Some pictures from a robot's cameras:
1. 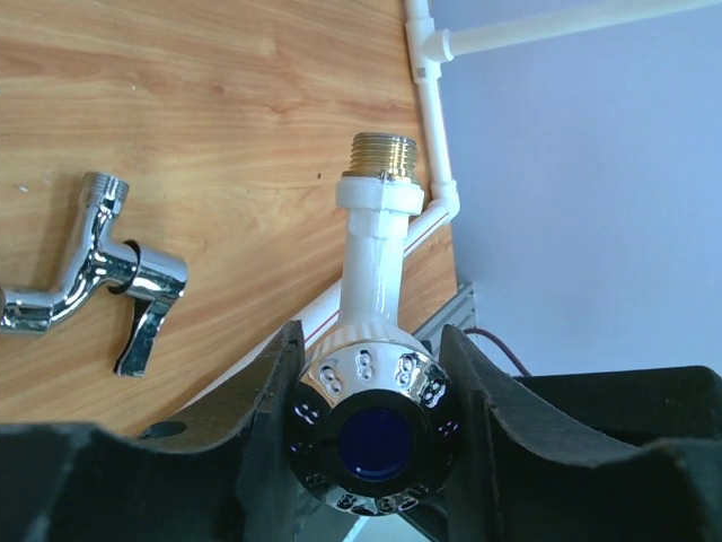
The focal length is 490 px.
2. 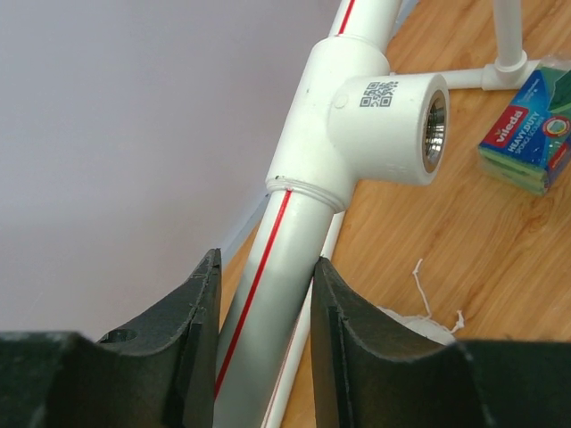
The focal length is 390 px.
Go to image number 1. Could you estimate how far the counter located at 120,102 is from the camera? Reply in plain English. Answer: Depth: 0.259 metres.
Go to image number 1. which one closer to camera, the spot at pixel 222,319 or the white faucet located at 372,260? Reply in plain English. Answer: The white faucet located at 372,260 is the nearer one.
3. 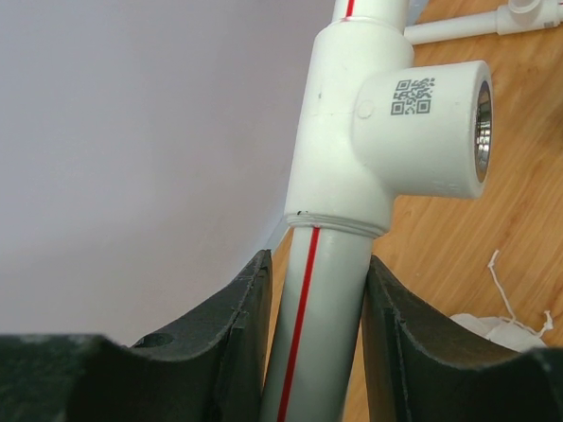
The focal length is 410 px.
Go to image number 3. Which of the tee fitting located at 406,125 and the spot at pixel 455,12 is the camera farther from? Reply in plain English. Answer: My answer is the spot at pixel 455,12.
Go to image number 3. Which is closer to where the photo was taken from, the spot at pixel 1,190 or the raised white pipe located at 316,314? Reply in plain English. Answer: The raised white pipe located at 316,314 is the nearer one.
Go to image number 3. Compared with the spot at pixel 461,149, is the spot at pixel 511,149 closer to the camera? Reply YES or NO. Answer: NO
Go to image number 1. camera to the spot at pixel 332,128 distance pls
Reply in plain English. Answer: 0.434 metres, roughly.
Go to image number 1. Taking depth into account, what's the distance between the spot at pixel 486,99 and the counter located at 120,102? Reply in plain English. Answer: approx 0.562 metres
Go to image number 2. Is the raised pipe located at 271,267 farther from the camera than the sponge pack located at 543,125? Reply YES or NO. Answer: NO
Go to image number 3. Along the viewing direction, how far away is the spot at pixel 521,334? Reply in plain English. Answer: About 0.370 metres.
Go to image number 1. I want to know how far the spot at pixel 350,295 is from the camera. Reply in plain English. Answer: 0.133 metres from the camera.
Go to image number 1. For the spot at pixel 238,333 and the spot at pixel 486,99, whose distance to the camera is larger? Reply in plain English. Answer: The spot at pixel 486,99 is deeper.
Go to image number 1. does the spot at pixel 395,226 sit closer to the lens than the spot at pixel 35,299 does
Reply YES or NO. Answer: YES
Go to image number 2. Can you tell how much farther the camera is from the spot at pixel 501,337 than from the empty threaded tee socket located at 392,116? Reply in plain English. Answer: Roughly 0.293 metres.
